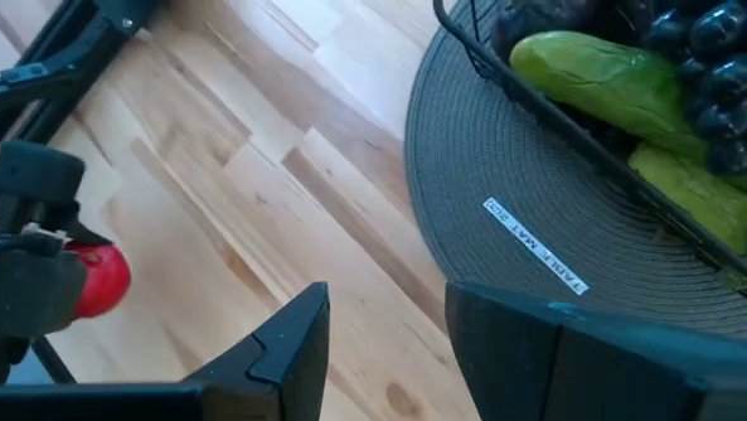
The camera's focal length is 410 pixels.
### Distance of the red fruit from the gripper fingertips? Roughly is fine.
Around 29cm, I'd say.

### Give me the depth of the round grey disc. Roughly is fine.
Somewhere near 32cm.

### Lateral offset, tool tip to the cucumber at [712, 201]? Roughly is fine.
19cm right.

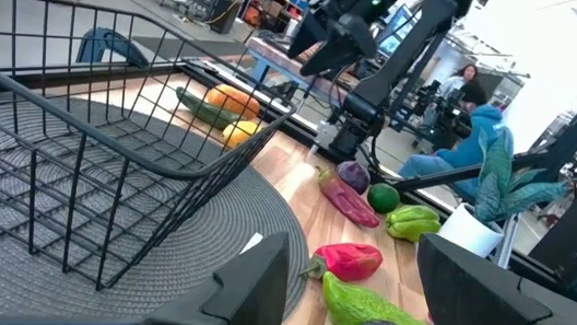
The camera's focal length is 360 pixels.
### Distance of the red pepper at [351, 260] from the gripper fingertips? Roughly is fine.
Around 29cm, I'd say.

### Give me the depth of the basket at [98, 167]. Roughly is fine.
Somewhere near 33cm.

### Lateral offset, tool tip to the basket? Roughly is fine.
23cm left.

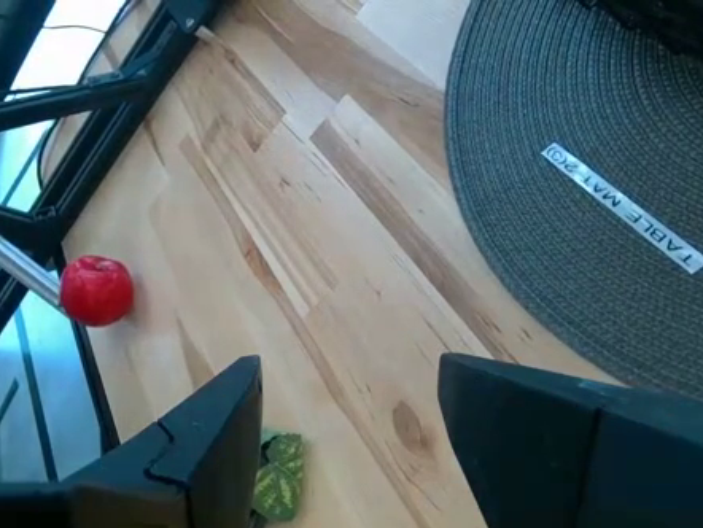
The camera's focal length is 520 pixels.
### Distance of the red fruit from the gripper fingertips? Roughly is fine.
Around 40cm, I'd say.

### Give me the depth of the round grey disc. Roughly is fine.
Somewhere near 29cm.

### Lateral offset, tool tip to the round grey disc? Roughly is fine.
14cm right.

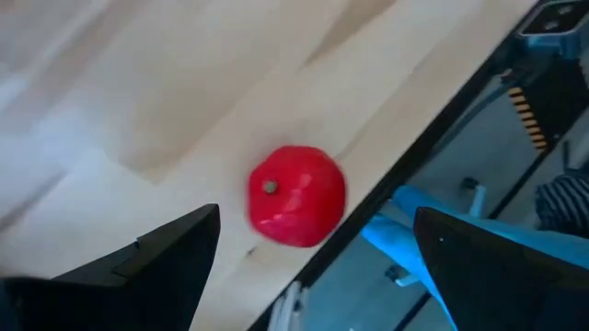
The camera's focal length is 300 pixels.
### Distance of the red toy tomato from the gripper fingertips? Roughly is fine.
Around 6cm, I'd say.

